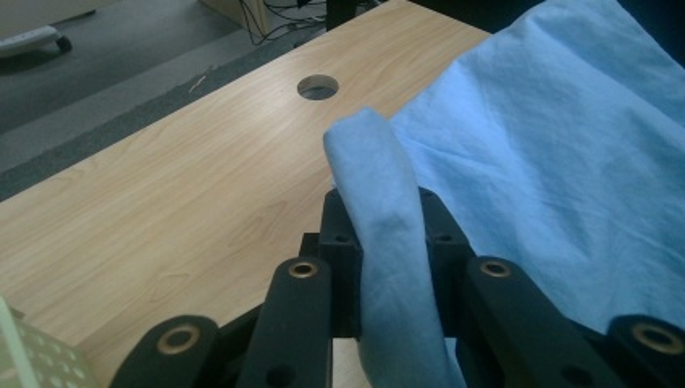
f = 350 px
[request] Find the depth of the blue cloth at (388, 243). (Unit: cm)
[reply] 8.0 centimeters
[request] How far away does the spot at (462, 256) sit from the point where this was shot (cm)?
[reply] 7.8 centimeters
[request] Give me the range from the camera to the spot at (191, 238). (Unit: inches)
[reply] 11.6 inches
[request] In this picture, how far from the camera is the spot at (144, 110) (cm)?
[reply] 130.0 centimeters
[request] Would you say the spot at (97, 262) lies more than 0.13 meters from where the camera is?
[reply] yes
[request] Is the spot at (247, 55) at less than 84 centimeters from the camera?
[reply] no
